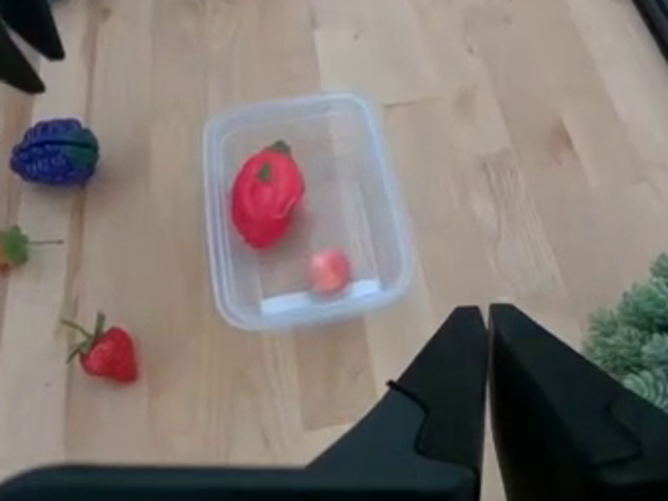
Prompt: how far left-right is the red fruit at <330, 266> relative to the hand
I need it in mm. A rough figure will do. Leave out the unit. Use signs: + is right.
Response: -71

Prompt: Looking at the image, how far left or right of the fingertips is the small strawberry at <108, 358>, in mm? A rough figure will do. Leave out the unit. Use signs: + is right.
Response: -199

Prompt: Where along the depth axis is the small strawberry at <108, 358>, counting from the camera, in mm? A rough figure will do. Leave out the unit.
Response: 389

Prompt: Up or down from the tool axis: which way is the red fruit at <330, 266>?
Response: down

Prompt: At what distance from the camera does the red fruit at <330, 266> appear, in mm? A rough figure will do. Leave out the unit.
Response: 436

